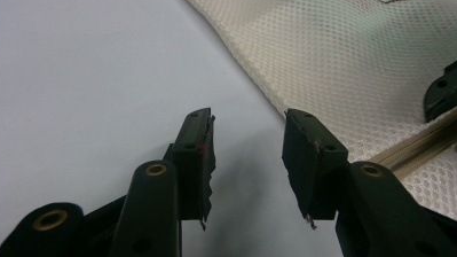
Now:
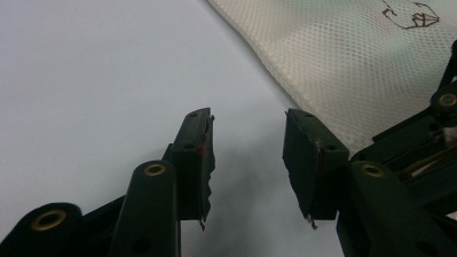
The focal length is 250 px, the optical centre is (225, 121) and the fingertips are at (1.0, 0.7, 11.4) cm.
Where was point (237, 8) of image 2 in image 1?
out of view
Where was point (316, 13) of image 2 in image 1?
out of view
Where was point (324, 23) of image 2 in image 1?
[296, 2]
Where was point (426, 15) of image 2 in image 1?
out of view
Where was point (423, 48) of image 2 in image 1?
[404, 24]
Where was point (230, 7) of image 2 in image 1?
out of view
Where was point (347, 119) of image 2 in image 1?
[319, 108]
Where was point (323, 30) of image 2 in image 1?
[295, 10]
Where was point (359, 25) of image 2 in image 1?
[334, 2]
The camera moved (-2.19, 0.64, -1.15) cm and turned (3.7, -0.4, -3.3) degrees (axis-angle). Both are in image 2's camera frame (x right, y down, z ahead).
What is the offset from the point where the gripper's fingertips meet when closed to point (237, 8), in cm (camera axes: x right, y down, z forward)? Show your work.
Same point in image 1: out of view, so can't triangulate
Depth by eye ≈ 21.9 cm
Right of the camera = (x − centre x) × depth ÷ focal length = (237 − 225) × 21.9 ÷ 250 = 1.1 cm
Down from the camera = (y − centre y) × depth ÷ focal length = (8 − 121) × 21.9 ÷ 250 = -9.9 cm
Offset = (right, down, depth) − fingertips = (1.1, -9.9, 21.9) − (1.0, 0.7, 11.4) = (0.1, -10.6, 10.5) cm
Is that point where the fingertips would close? no
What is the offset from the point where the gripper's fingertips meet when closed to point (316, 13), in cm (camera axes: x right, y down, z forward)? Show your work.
Same point in image 1: out of view, so can't triangulate
Depth by eye ≈ 21.7 cm
Right of the camera ≈ 8.0 cm
Down from the camera ≈ -9.5 cm
Offset = (right, down, depth) − fingertips = (8.0, -9.5, 21.7) − (1.0, 0.7, 11.4) = (7.0, -10.2, 10.3) cm
Is that point where the fingertips would close? no
